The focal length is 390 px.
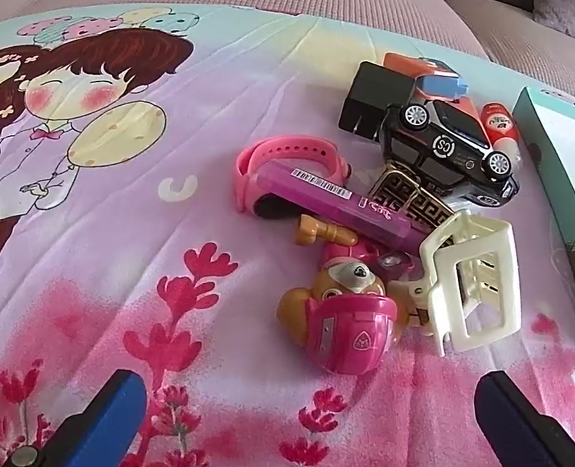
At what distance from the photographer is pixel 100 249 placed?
0.166m

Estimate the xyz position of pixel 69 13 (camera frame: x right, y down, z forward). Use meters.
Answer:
(-0.268, -0.274, 0.367)

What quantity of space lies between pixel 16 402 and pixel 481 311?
0.208m

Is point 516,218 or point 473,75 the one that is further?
point 473,75

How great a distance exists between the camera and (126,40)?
30.1 cm

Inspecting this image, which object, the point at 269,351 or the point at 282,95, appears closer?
the point at 269,351

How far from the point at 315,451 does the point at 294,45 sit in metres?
0.311

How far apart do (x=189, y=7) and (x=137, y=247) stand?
33.1cm

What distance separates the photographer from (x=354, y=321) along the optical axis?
0.400 ft

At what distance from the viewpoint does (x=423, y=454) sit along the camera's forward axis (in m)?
0.119

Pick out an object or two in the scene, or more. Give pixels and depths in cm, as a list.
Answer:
- purple rectangular stick [347,201]: 15.7 cm
- pink watch strap [284,150]: 21.6 cm
- black toy car [448,143]: 16.1 cm
- pink helmet [342,315]: 12.3 cm
- black charger block [369,99]: 22.8 cm
- pink flower-printed blanket [56,284]: 15.1 cm

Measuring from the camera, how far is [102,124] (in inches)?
8.98

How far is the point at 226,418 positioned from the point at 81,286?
0.281 ft

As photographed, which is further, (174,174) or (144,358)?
(174,174)

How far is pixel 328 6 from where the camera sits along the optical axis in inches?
17.37

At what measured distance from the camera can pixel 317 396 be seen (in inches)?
5.28

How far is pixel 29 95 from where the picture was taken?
24.3 centimetres

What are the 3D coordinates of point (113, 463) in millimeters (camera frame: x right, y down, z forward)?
(-45, 57, 79)
